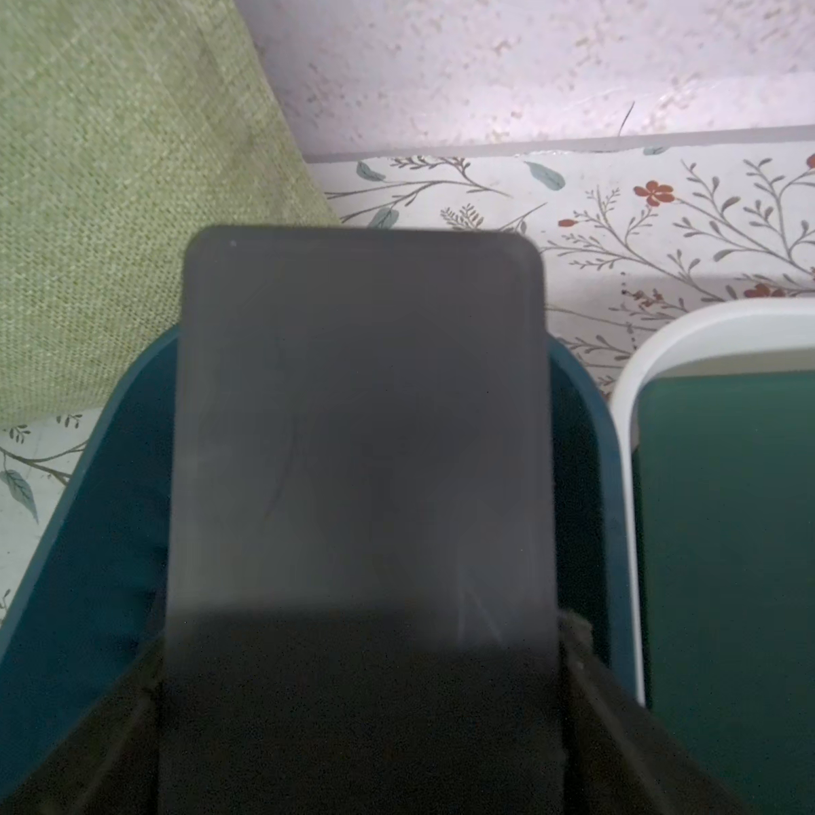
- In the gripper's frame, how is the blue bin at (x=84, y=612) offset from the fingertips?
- left: 0.094 m, then down: 0.038 m, then forward: 0.041 m
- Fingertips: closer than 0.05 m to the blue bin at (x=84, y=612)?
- no
